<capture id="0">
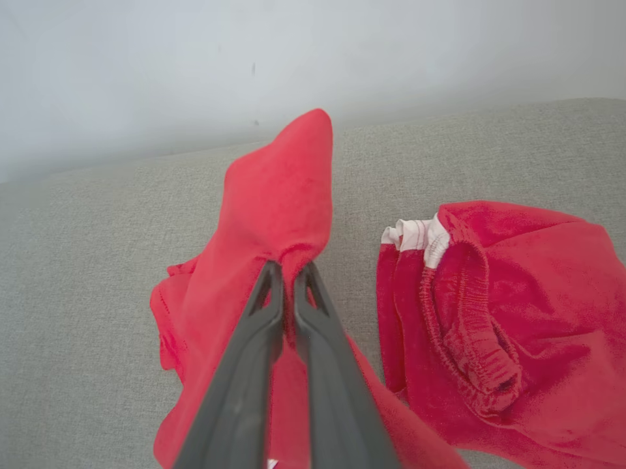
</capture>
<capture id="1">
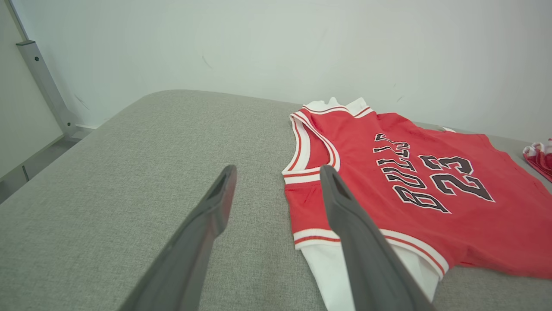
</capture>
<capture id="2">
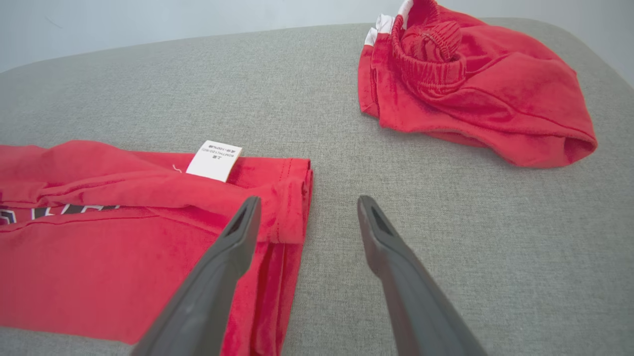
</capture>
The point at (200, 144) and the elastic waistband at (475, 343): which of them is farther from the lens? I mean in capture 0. The point at (200, 144).
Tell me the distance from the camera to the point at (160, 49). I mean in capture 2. It's roughly 13.4 in from the lens.
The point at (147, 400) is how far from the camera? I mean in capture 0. Estimated at 9.6 in.
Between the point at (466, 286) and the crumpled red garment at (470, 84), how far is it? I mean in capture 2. Straight line: 5.0 in.
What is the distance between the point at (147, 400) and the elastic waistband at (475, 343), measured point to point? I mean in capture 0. I'd say 9.4 in.
